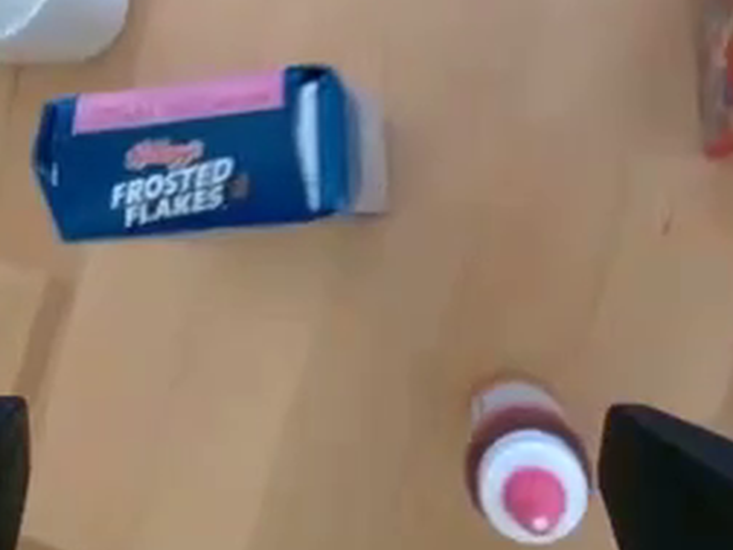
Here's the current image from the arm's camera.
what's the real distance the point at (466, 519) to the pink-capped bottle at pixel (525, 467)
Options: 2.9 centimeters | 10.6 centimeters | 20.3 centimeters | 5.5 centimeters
10.6 centimeters
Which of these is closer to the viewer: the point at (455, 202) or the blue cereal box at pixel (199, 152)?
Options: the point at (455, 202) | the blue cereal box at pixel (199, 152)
the blue cereal box at pixel (199, 152)
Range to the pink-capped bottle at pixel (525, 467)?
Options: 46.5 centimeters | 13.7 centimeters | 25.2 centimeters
25.2 centimeters
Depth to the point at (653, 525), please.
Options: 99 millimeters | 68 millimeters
99 millimeters
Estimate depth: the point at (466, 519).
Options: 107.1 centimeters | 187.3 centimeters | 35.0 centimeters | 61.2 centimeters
35.0 centimeters
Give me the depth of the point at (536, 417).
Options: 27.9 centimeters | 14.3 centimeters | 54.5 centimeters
27.9 centimeters
